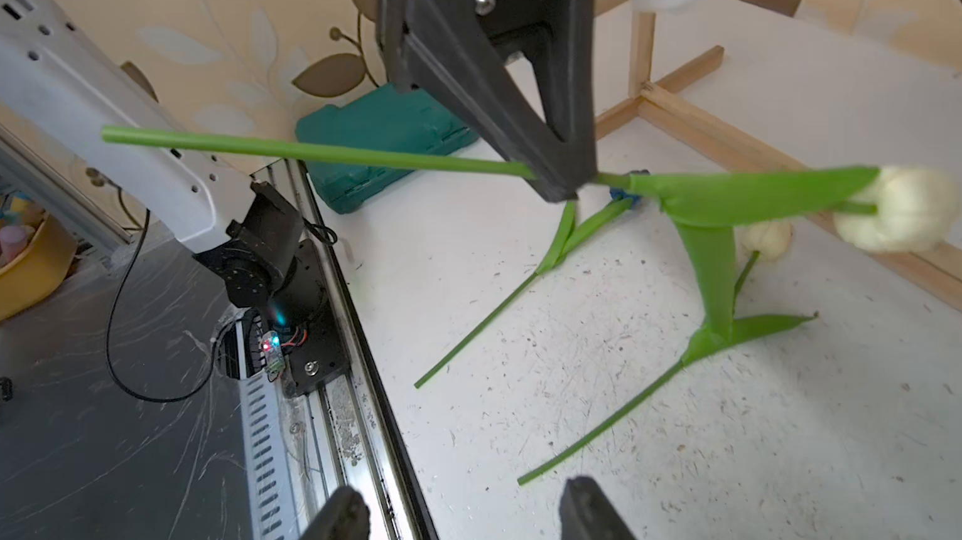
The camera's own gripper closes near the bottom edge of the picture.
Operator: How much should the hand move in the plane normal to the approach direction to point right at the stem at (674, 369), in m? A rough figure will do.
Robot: right 0.18 / down 0.14
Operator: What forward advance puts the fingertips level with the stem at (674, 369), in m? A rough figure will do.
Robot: 0.22
